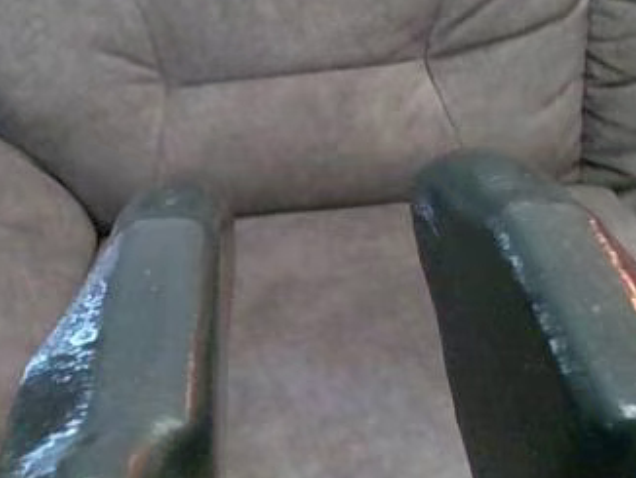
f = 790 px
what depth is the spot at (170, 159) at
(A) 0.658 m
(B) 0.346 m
A
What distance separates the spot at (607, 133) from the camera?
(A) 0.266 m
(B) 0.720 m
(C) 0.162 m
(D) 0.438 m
B
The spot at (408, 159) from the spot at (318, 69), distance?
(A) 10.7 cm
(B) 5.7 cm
A
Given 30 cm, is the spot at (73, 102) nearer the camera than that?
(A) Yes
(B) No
B
